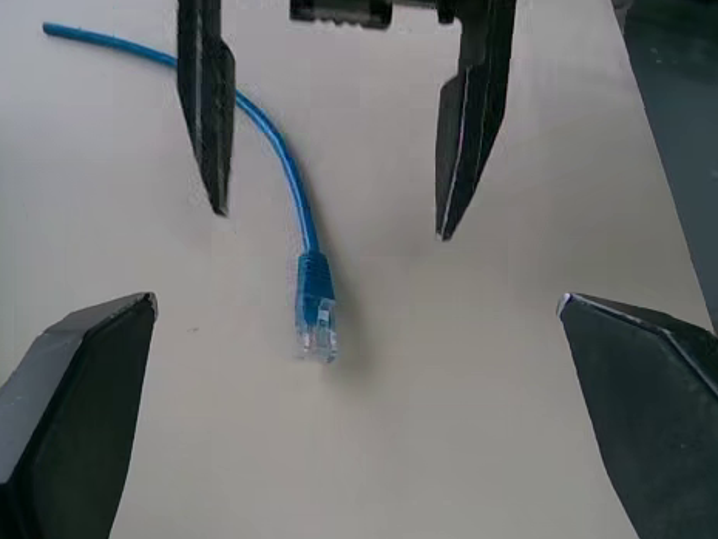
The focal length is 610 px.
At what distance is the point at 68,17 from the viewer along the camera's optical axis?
0.955ft

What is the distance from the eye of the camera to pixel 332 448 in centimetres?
17.1

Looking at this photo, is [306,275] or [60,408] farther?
[306,275]

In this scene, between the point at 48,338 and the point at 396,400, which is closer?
the point at 48,338

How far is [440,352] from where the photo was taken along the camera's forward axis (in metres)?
0.192

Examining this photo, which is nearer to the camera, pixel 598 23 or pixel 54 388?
pixel 54 388

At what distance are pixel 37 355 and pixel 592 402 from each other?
0.267 feet

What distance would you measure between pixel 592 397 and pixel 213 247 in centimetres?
14.8

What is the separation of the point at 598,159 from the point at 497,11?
0.103 meters

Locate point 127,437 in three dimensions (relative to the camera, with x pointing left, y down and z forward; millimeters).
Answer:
(34, 25, 85)

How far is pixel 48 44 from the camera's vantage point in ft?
0.914

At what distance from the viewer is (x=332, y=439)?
173 mm

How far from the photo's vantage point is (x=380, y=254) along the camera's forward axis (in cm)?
21.5

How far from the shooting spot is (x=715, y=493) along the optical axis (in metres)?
0.069

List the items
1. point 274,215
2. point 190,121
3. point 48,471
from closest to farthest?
point 48,471 → point 190,121 → point 274,215

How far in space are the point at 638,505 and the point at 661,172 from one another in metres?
0.203

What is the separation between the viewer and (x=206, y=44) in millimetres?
170

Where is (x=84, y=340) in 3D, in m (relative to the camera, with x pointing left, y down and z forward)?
(0.035, 0.009, 0.074)

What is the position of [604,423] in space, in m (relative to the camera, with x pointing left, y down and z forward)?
(-0.037, 0.023, 0.093)

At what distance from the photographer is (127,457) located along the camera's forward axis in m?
0.085

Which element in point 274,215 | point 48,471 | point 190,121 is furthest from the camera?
point 274,215

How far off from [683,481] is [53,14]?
1.072 ft

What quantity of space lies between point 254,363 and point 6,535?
12.9 cm
